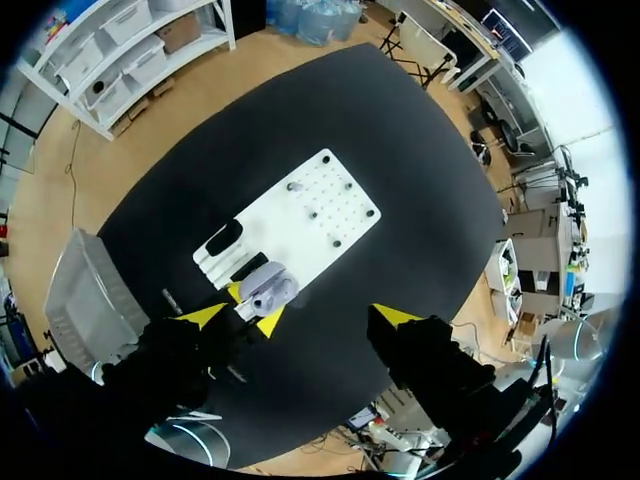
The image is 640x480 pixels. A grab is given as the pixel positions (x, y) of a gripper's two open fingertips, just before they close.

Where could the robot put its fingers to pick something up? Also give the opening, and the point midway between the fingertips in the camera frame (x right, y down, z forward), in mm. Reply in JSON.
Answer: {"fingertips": [[217, 226], [236, 251]], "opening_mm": 49, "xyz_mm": [-125, 9, 312]}

